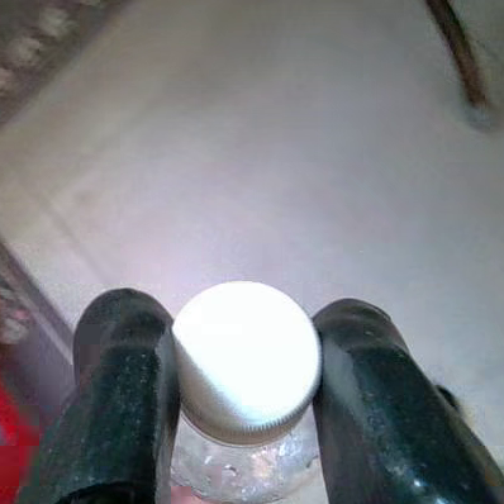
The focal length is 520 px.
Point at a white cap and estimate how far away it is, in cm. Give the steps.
Location: (247, 345)
Endpoints: (238, 281), (259, 442)
Span in the image = sqrt((259 - 238)^2 + (442 - 281)^2) = 162 px
Actual span ≈ 2.9 cm
Depth = focal length * actual span / span in the image = 520 * 2.9 / 162 = 9.3 cm
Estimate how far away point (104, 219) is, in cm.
79.0
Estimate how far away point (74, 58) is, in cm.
83.8
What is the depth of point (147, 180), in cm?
78.7
